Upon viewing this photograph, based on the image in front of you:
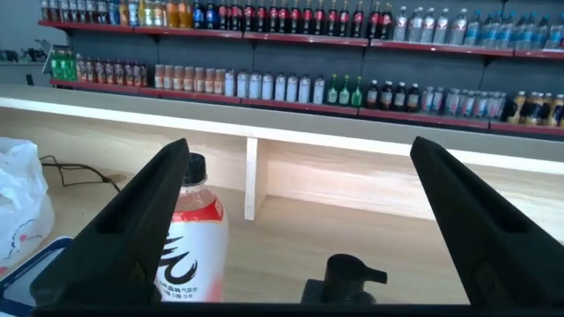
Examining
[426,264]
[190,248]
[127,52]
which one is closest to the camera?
[190,248]

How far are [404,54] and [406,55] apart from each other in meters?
0.020

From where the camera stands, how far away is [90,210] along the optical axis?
1.633 feet

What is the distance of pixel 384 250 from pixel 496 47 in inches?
62.94

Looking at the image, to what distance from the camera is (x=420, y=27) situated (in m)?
1.538

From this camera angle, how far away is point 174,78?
1.830 m

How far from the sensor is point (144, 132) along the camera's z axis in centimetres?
56.5

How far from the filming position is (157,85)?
1863 millimetres

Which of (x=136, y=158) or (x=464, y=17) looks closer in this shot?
(x=136, y=158)

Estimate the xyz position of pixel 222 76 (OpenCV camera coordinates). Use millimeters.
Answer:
(-364, -519, 1810)

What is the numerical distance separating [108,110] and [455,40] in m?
1.695

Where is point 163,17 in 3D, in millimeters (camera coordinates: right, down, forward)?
(-711, -861, 1737)

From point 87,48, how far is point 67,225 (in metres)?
2.231

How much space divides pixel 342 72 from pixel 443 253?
5.349 feet

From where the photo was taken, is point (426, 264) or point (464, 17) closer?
point (426, 264)

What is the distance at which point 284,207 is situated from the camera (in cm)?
51.1

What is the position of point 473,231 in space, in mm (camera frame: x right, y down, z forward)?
(56, 21, 82)

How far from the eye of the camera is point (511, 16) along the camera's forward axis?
1456 mm

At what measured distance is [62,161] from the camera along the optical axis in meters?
0.650

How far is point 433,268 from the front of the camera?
381mm

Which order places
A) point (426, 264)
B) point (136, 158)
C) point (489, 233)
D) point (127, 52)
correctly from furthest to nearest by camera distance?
1. point (127, 52)
2. point (136, 158)
3. point (426, 264)
4. point (489, 233)

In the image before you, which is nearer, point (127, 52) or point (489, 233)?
point (489, 233)

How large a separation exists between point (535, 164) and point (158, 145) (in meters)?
0.596
